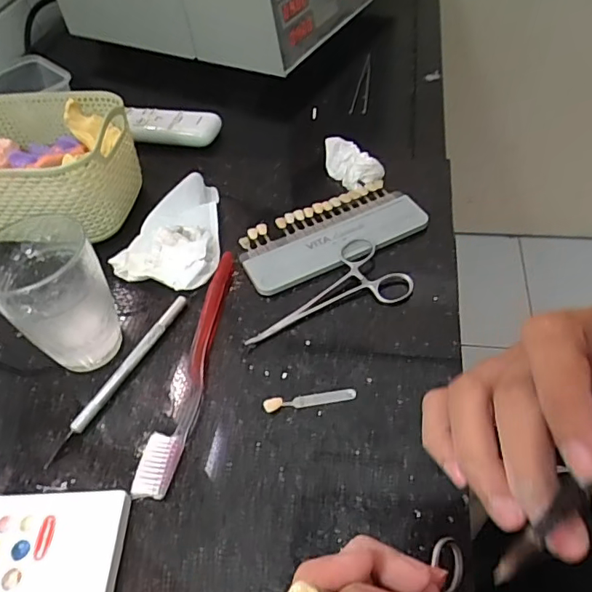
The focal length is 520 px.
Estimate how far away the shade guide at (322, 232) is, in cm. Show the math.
Opposite edges: (244, 269), (411, 197)
Actual span across the view ≈ 14.5 cm
Span in the image = sqrt((411 - 244)^2 + (269 - 197)^2) = 182 px
Distance from the camera = focal length * actual span / span in the image = 520 * 14.5 / 182 = 41.4 cm
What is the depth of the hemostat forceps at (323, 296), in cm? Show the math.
Opposite edges: (245, 340), (412, 293)
Actual span across the view ≈ 12.7 cm
Span in the image = sqrt((412 - 245)^2 + (340 - 293)^2) = 173 px
Distance from the camera = focal length * actual span / span in the image = 520 * 12.7 / 173 = 38.2 cm
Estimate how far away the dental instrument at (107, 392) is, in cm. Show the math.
Opposite edges: (184, 296), (43, 468)
Actual span across the view ≈ 15.0 cm
Span in the image = sqrt((184 - 43)^2 + (468 - 296)^2) = 222 px
Distance from the camera = focal length * actual span / span in the image = 520 * 15.0 / 222 = 35.1 cm
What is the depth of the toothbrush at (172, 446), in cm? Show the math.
Opposite edges: (232, 256), (136, 499)
Actual span across the view ≈ 17.4 cm
Span in the image = sqrt((232 - 136)^2 + (499 - 256)^2) = 261 px
Distance from the camera = focal length * actual span / span in the image = 520 * 17.4 / 261 = 34.7 cm
